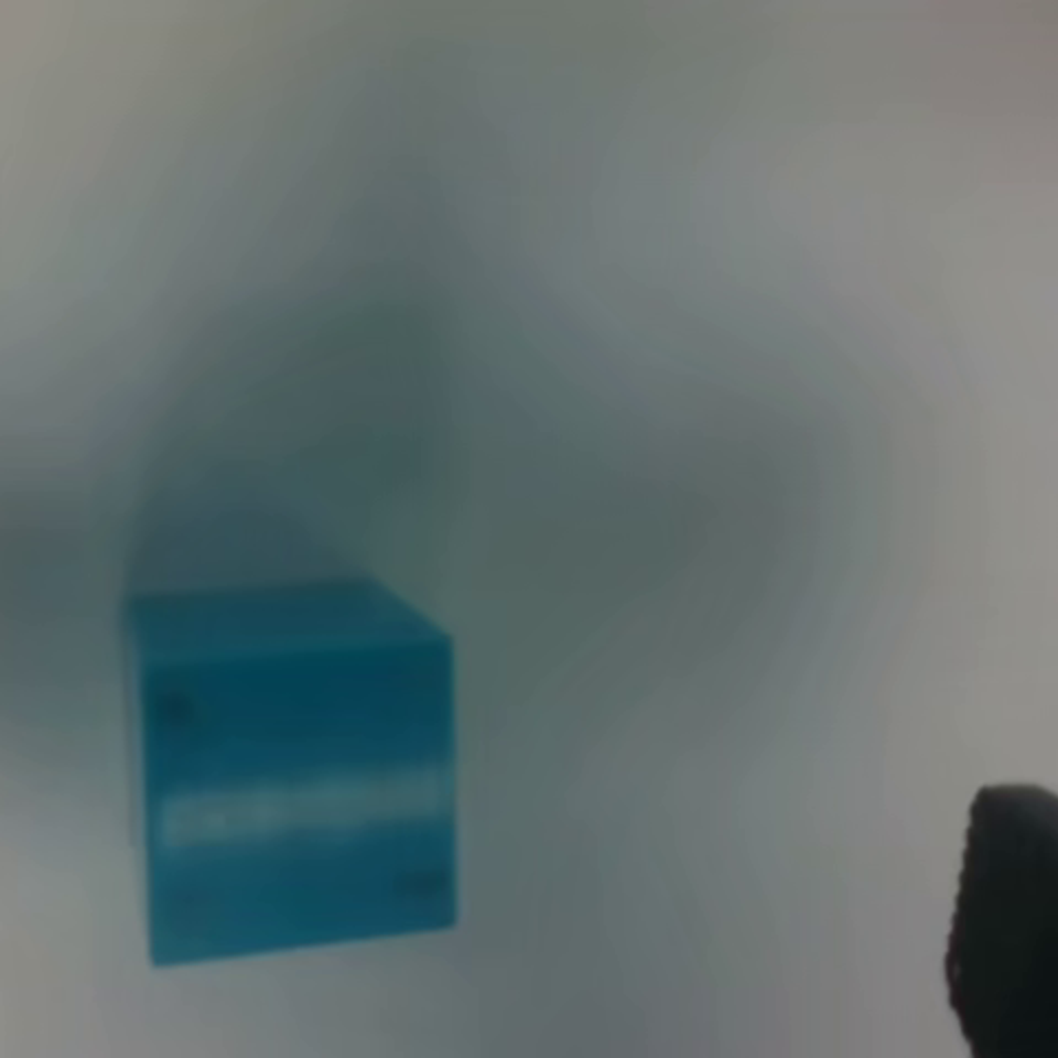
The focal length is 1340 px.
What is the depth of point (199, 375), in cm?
18.3
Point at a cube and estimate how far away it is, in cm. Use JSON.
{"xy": [294, 717], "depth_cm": 15.7}
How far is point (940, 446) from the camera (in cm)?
21.2
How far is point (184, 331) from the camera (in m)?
0.182
